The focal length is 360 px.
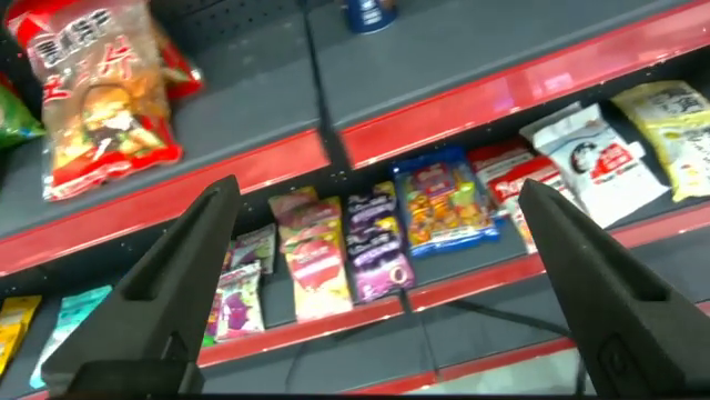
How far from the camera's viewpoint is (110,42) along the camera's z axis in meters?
0.406

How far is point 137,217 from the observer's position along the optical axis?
39.3 cm

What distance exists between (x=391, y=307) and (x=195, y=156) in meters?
0.437

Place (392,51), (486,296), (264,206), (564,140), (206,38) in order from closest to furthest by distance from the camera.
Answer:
1. (392,51)
2. (206,38)
3. (564,140)
4. (264,206)
5. (486,296)

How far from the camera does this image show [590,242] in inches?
3.90

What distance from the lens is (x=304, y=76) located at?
16.53 inches

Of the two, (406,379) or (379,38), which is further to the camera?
(406,379)

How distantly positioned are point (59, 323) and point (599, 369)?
1.020 m

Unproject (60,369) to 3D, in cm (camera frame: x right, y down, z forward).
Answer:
(-5.1, 2.8, 6.4)

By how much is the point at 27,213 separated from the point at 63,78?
16.4 cm

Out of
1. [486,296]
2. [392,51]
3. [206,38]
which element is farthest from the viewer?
[486,296]

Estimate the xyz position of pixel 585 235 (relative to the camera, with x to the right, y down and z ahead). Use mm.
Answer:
(65, 7, 102)

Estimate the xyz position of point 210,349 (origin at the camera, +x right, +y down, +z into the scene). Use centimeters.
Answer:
(-28.2, 27.5, 71.9)

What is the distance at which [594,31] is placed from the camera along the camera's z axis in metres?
0.309

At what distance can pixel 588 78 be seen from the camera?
0.321m

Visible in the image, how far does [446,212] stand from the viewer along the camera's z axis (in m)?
0.695

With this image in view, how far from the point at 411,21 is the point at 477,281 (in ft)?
1.455

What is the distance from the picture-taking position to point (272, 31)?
20.88 inches

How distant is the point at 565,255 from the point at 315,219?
706 mm

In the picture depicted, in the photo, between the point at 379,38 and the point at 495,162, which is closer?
the point at 379,38

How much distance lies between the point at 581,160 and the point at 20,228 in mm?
836

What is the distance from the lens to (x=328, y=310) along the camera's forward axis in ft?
2.237

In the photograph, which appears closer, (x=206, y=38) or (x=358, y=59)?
(x=358, y=59)
